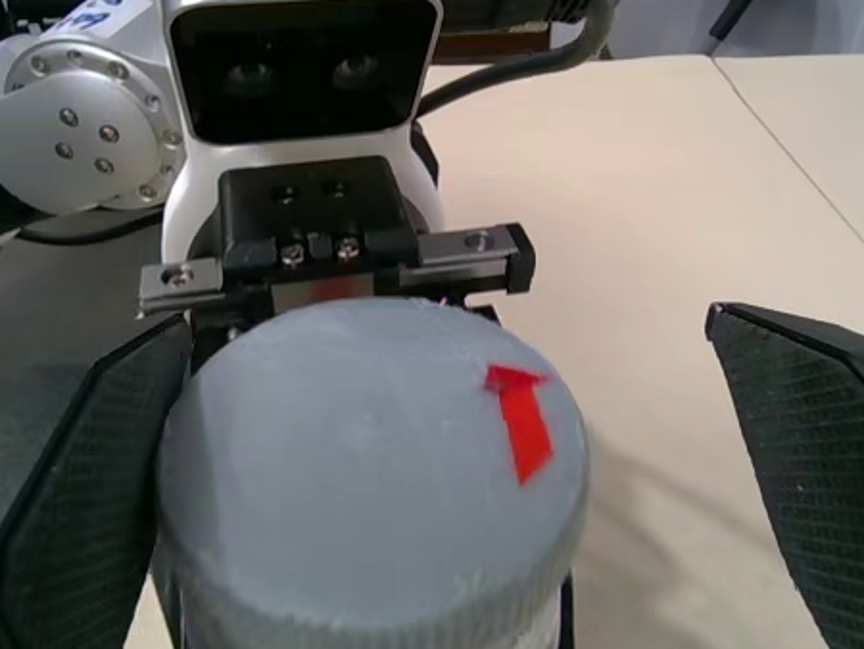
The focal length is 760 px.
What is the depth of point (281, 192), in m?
0.152
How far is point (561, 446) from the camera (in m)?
0.083
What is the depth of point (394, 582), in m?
0.072
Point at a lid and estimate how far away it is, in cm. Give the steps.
Position in the image: (373, 442)
Opposite edges: (160, 484), (584, 484)
Apparent size = 584 - 160 = 424 px
Real size ≈ 4.6 cm
Depth = focal length × real size / apparent size = 760 × 4.6 / 424 = 8.2 cm
